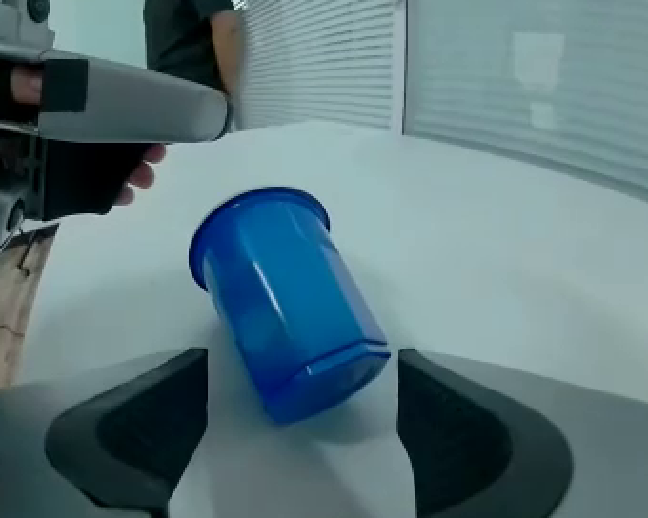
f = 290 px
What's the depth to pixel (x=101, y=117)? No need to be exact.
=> The range from the camera to pixel (x=101, y=117) is 7 cm.
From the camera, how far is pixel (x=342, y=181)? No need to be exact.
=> Pixel (x=342, y=181) sits 34 cm from the camera.
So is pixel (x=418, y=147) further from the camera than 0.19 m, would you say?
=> yes
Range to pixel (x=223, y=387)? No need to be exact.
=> The distance from the camera to pixel (x=223, y=387) is 13 cm.
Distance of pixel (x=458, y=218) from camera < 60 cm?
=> yes
